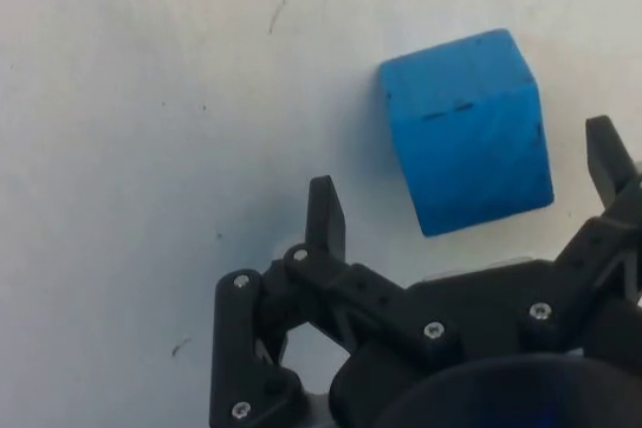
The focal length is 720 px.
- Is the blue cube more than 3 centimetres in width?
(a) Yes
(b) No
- a
